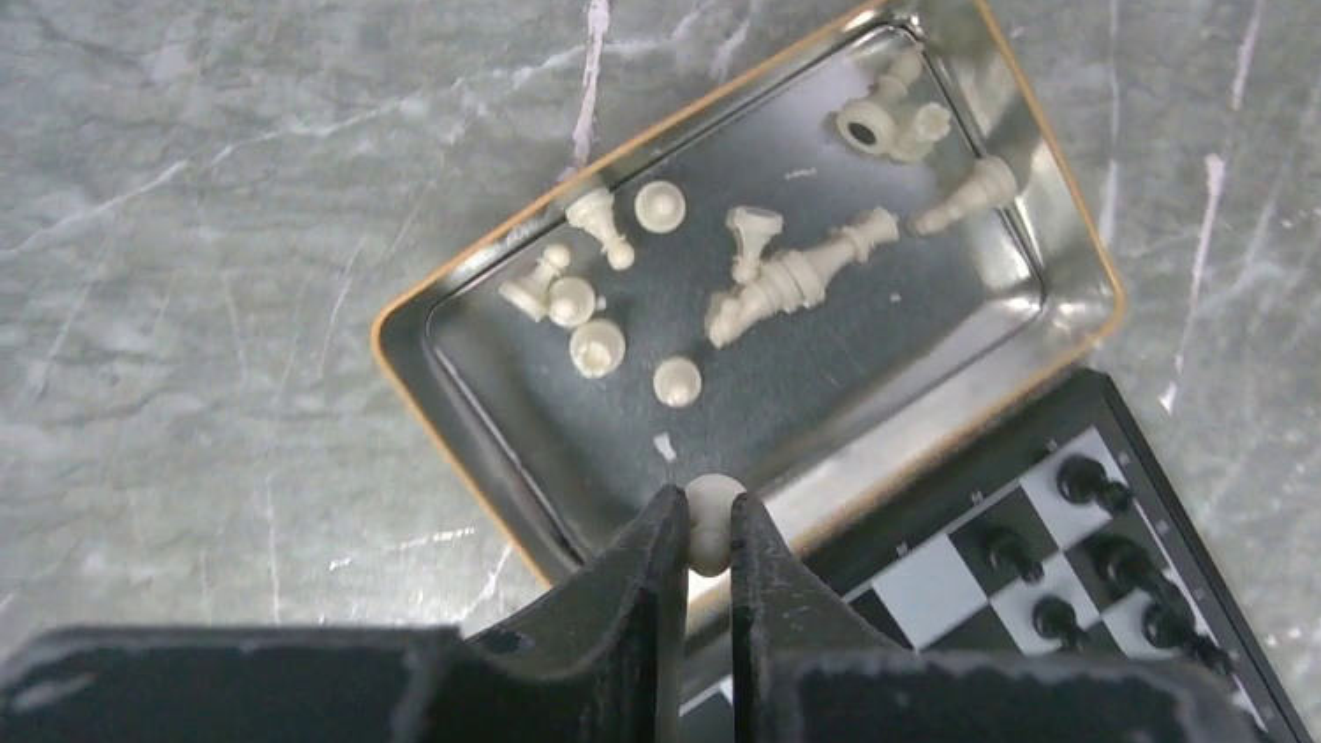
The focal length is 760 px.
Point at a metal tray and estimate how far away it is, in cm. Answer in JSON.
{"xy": [853, 389], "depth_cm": 26.8}
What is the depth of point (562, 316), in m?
0.240
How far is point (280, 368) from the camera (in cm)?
24.8
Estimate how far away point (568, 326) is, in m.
0.247
